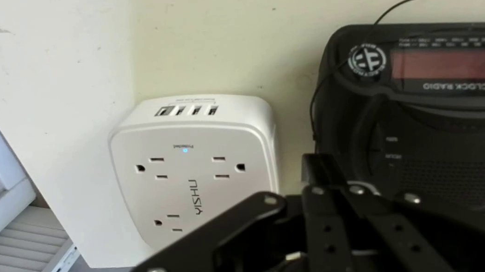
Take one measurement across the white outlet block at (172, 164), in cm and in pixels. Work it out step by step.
Physical size ≈ 10.8 cm
Opposite edges: (119, 190), (271, 117)
Size in the image = √((271 − 119)² + (190 − 117)²) = 169 px
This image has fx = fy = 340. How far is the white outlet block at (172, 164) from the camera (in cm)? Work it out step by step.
Depth = focal length × physical size / size in the image = 340 × 10.8 / 169 = 21.7 cm
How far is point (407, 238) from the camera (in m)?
0.093
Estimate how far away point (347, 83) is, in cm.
16.6
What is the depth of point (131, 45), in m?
0.211
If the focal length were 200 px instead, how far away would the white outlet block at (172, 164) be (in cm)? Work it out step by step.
Depth = focal length × physical size / size in the image = 200 × 10.8 / 169 = 12.8 cm
